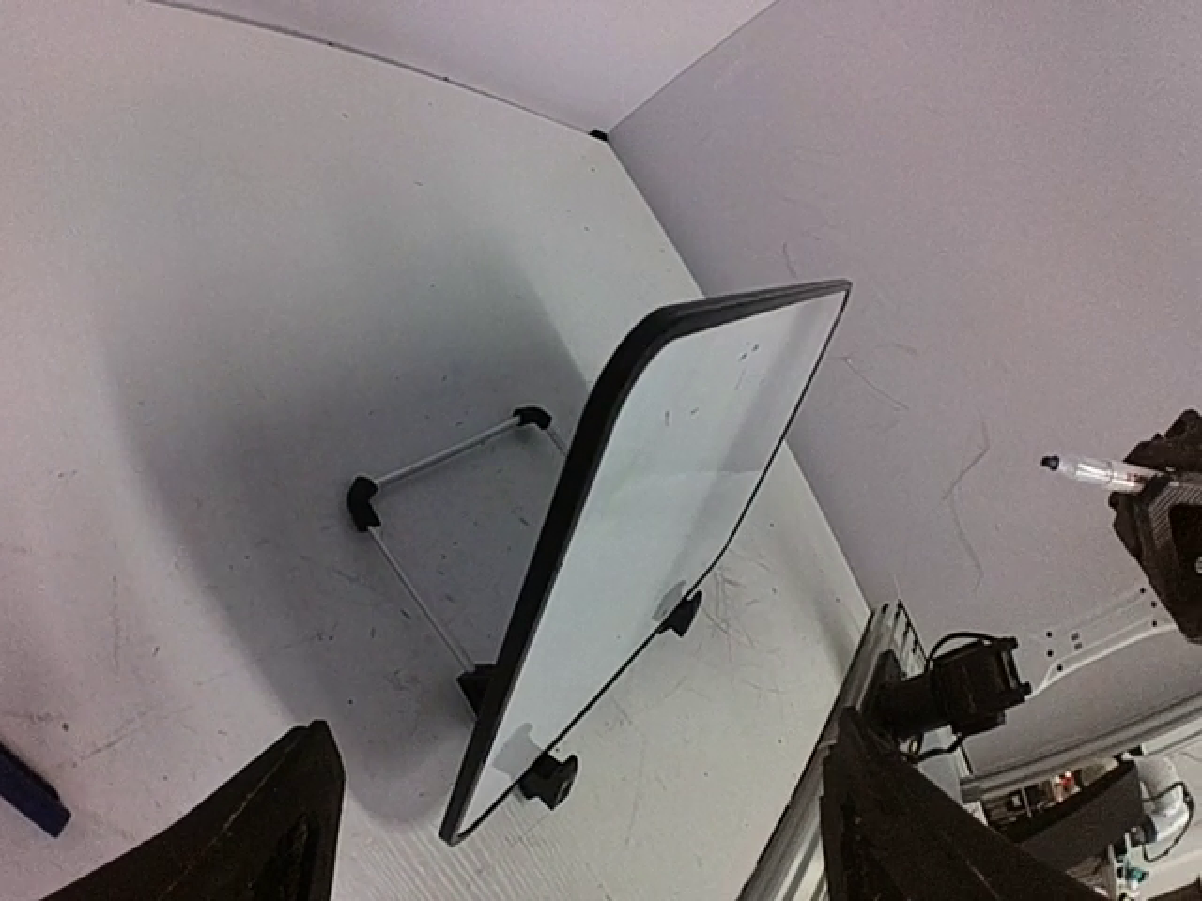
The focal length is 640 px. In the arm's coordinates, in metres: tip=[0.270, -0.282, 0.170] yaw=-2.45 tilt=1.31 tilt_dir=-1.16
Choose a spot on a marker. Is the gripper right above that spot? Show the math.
Marker: at (1109, 473)
Going straight down, the gripper lands at: (251, 810)
Gap right in the picture ≈ 0.140 m
Gap up in the picture ≈ 0.077 m
Picture right, in the arm's axes = (cos(yaw), sin(yaw)) = (cos(-2.45), sin(-2.45)) = (-0.770, -0.638)
Picture up, in the arm's axes = (-sin(yaw), cos(yaw)) = (0.638, -0.770)
Move = gap right × picture right + gap up × picture up = 0.140 × (-0.770, -0.638) + 0.077 × (0.638, -0.770) = (-0.059, -0.149) m
New position = tip + move = (0.270, -0.282) + (-0.059, -0.149) = (0.211, -0.431) m
Length of the move = √((-0.059)² + (-0.149)²) = 0.160 m
Lined up (within 0.02 m)? 0.160 ≥ 0.02, so no
